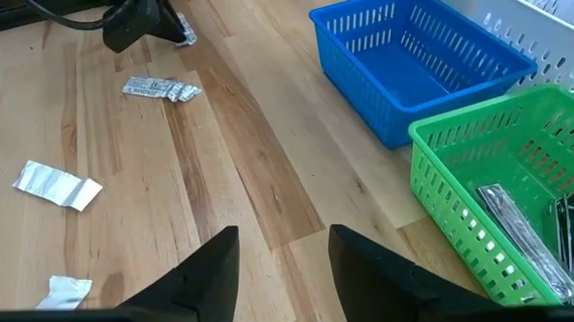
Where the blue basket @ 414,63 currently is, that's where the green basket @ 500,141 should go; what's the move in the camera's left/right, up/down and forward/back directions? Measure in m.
0.023 m to the left; 0.088 m up; 0.086 m forward.

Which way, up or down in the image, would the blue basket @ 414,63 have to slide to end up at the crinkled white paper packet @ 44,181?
Down.

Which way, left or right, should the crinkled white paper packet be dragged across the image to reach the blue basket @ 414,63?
Right.

